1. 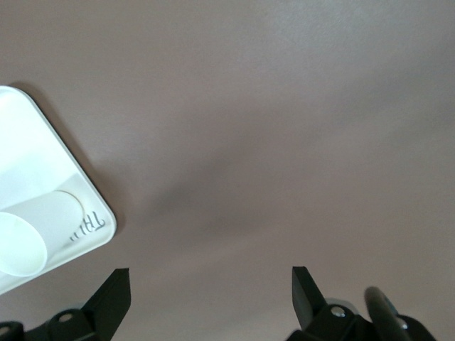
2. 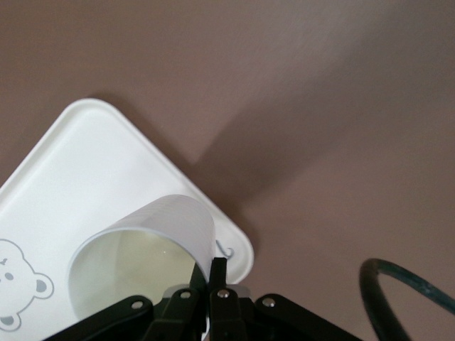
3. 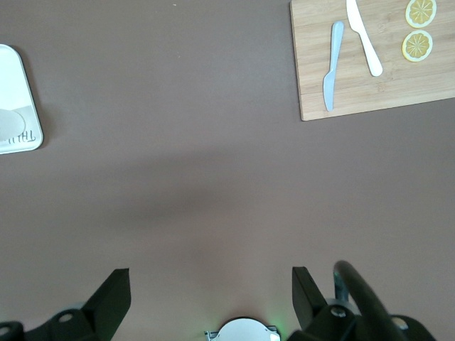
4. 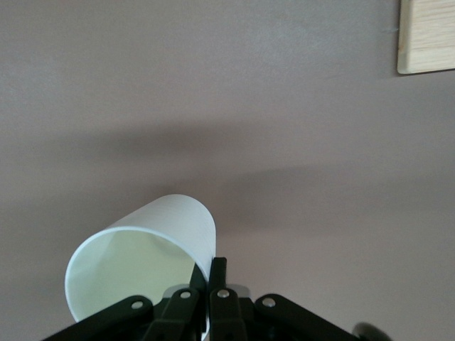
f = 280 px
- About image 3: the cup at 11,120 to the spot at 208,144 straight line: 0.436 m
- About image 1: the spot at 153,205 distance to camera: 0.345 m
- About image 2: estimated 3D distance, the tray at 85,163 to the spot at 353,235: 0.259 m
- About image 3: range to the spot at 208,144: 0.612 m
